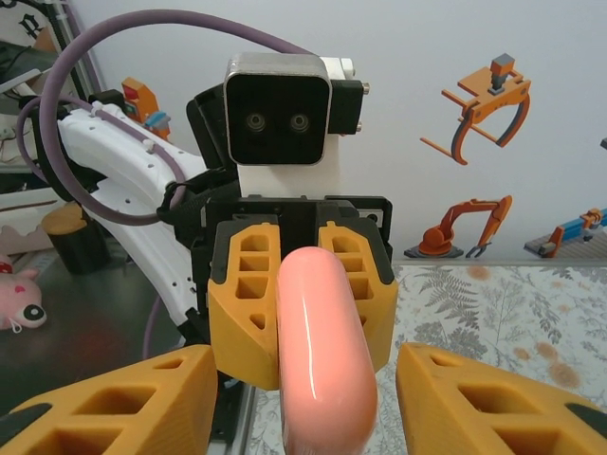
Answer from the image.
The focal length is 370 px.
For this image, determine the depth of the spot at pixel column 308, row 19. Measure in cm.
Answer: Its depth is about 55.1 centimeters.
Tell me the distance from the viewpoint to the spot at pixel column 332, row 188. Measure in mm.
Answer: Depth: 191 millimeters.
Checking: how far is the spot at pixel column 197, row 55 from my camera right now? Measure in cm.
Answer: 59.1 centimeters, roughly.
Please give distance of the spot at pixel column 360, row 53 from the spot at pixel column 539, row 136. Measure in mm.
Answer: Best guess: 341 millimeters.
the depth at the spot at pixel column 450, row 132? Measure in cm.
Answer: It's about 64.1 centimeters away.
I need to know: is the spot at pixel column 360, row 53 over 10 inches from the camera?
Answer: Yes
